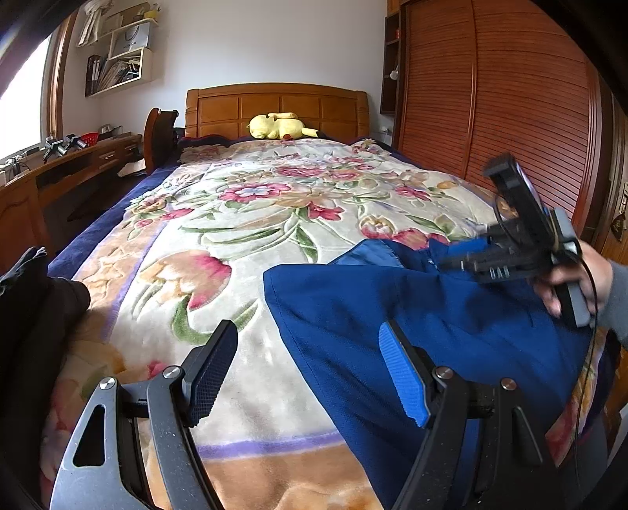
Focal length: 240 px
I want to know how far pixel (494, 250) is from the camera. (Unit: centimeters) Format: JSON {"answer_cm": 18.8}
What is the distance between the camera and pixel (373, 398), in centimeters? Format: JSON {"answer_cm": 14.3}
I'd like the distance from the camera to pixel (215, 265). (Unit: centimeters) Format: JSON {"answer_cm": 33.2}
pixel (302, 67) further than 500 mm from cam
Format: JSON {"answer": true}
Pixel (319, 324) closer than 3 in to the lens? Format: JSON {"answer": false}
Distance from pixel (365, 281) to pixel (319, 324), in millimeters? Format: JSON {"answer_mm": 70}
